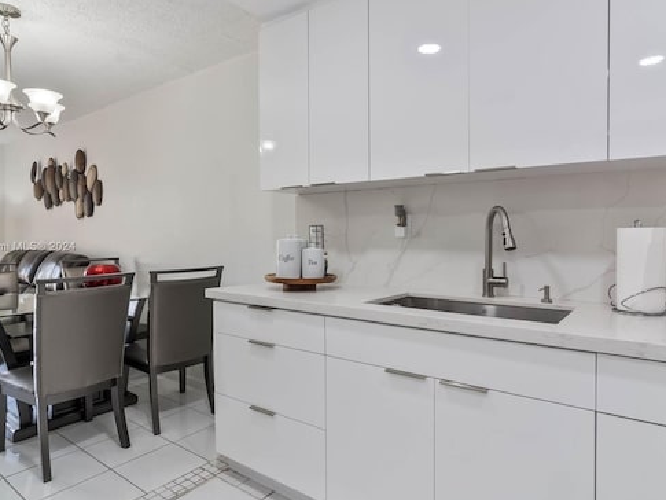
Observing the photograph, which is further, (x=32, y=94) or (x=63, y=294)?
(x=32, y=94)

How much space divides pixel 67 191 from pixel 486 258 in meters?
4.73

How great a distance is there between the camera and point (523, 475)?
1.23m

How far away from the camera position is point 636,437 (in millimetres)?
1065

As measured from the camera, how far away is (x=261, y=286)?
2.22m

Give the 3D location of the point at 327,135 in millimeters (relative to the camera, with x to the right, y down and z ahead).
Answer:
(-25, -555, 2026)

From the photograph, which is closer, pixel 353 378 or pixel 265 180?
pixel 353 378

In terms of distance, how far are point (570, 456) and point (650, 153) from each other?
3.09 feet

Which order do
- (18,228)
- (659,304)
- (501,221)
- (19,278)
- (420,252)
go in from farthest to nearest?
(18,228), (19,278), (420,252), (501,221), (659,304)

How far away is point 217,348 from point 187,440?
759mm

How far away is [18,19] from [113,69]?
30.5 inches

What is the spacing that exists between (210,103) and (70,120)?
2475 mm

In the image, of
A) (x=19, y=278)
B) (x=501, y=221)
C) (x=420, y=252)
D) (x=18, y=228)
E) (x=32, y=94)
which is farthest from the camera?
(x=18, y=228)

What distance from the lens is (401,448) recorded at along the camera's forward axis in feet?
4.84

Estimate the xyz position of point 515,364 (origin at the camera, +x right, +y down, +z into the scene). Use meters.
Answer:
(0.54, 0.34, 1.23)

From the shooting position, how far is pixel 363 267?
232 cm

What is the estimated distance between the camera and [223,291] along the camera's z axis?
2049 mm

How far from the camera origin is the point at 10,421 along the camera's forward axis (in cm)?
251

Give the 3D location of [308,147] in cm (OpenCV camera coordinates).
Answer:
(-12, -51, 210)

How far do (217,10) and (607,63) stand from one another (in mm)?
2014

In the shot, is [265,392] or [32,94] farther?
[32,94]

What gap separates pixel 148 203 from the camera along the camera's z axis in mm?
3757

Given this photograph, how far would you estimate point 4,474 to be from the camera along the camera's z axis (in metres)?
2.10
